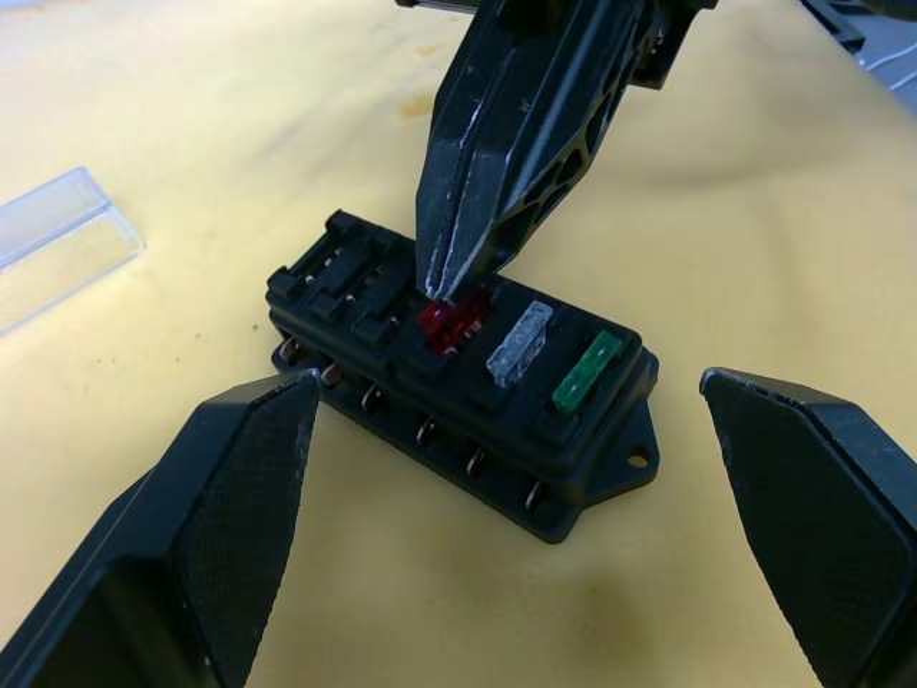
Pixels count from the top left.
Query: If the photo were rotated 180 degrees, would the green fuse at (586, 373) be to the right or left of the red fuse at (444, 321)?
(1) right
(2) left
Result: (2) left
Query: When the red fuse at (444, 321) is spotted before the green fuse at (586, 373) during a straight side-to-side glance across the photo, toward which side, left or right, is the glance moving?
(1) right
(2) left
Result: (1) right
